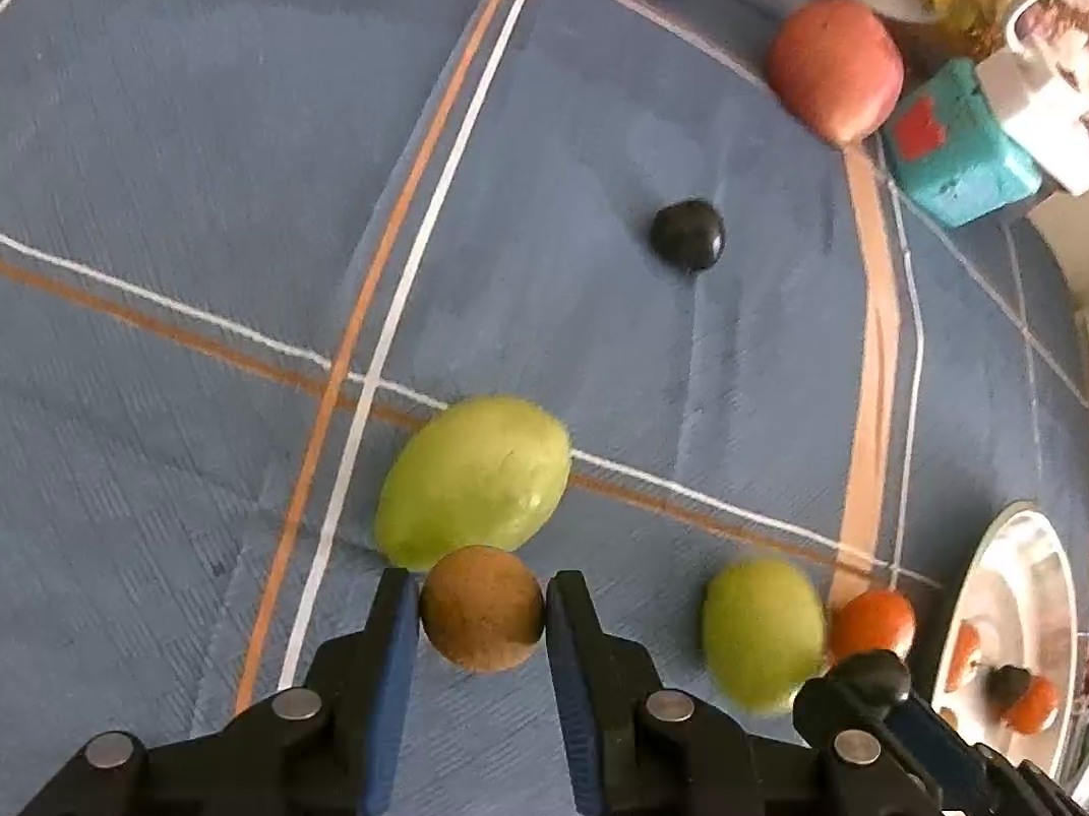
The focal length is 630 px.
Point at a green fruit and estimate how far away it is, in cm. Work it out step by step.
Pixel: (483, 475)
Endpoints: (380, 499), (569, 458)
Size in pixels = √((569 - 380)² + (499 - 458)²) = 193 px
Actual size ≈ 4.7 cm
Depth = focal length · actual size / size in pixels = 630 · 4.7 / 193 = 15.3 cm
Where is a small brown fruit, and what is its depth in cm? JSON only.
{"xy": [483, 598], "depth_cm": 12.0}
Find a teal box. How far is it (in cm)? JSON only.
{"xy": [958, 163], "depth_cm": 26.2}
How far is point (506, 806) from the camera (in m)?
0.157
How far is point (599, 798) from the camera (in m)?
0.063
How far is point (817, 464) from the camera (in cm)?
22.0
